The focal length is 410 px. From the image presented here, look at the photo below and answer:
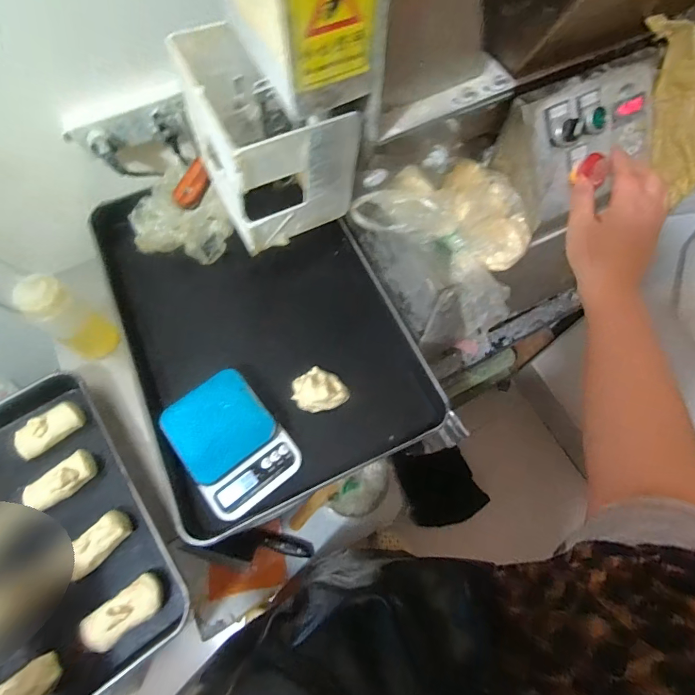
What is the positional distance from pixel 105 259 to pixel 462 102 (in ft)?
1.939

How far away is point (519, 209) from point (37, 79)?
0.676 metres

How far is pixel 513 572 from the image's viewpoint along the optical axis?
0.957 ft

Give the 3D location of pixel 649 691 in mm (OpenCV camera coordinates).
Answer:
(132, 150, 179)

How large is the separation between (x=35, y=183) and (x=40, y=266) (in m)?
0.138

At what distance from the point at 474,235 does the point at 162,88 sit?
537 mm

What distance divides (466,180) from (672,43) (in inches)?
10.54

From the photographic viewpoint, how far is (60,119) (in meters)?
0.624

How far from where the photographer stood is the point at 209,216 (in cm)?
72.6

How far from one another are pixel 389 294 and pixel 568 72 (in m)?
0.346

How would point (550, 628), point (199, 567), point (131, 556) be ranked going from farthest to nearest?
point (199, 567)
point (131, 556)
point (550, 628)

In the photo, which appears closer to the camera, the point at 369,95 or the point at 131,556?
the point at 369,95

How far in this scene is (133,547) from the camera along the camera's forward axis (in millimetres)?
575

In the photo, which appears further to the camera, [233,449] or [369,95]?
[233,449]

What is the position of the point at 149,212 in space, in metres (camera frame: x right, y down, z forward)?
(-0.355, -0.242, 0.734)

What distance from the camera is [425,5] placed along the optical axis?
337mm

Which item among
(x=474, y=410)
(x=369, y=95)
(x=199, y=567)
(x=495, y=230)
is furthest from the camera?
(x=474, y=410)

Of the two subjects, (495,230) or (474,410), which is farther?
(474,410)

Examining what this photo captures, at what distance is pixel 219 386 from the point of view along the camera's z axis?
61.0 centimetres

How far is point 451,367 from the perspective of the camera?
79.4 cm

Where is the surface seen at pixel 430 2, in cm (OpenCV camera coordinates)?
(6.8, -28.4, 33.8)

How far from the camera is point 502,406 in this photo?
59.48 inches

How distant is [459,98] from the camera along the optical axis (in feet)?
1.397
